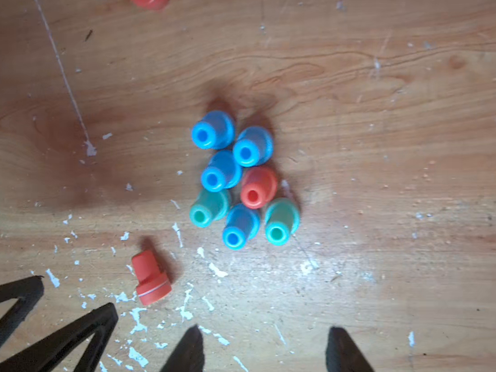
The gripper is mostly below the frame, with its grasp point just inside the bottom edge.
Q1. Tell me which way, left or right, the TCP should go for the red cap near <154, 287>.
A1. left

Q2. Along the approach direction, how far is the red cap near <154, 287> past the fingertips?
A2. 12.9 cm

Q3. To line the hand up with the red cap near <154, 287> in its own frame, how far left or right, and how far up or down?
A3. 9.8 cm to the left, 10.9 cm down

